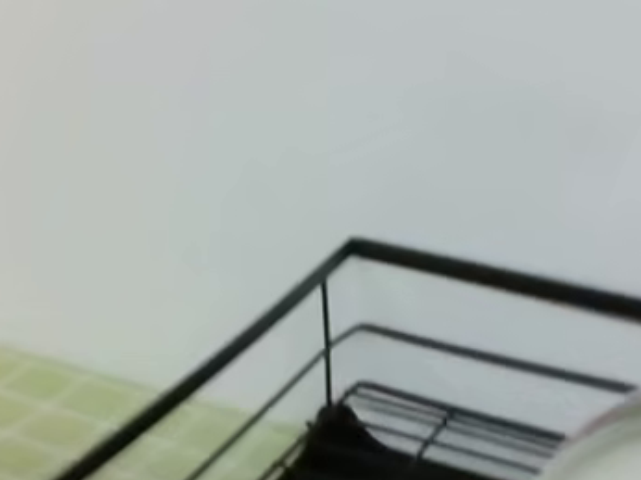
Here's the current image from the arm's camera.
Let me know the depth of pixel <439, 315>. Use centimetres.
70.9 cm

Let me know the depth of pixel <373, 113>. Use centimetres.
66.0 cm

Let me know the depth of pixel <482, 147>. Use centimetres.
64.1 cm

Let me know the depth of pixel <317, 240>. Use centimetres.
71.1 cm

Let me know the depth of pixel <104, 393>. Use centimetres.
79.7 cm

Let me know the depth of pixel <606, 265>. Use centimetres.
64.2 cm

